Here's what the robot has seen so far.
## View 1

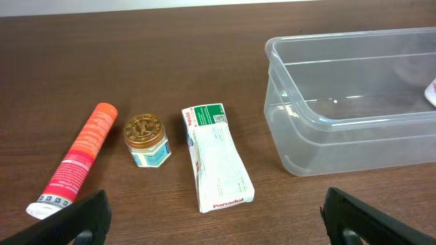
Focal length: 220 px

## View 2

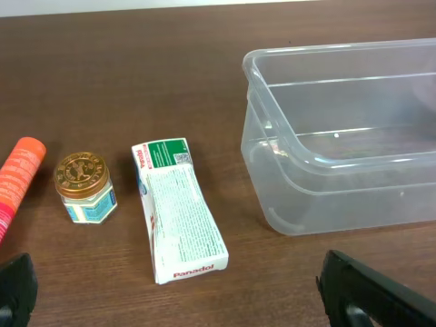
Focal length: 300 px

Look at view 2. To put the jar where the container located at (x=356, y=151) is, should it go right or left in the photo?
Right.
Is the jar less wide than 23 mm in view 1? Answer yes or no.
No.
